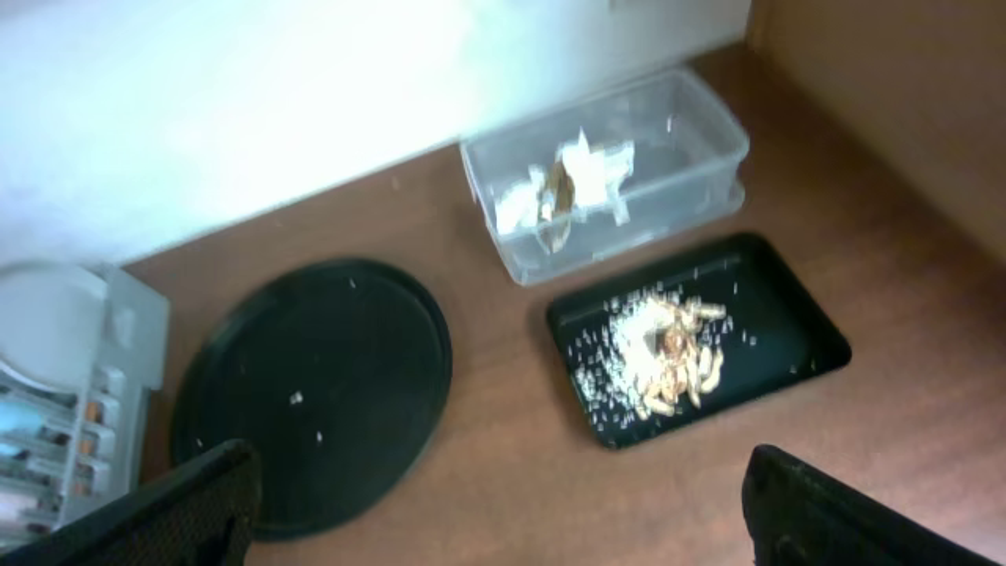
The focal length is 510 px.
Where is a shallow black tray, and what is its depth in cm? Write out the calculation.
Location: (731, 272)
Edges: (670, 258), (726, 408)
Apparent size = sqrt((726 - 670)^2 + (408 - 258)^2) = 160 px
True size ≈ 18.9 cm
Distance = focal length * true size / apparent size = 510 * 18.9 / 160 = 60.2 cm
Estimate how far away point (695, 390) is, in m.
0.535
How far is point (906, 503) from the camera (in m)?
0.451
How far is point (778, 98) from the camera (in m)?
0.751
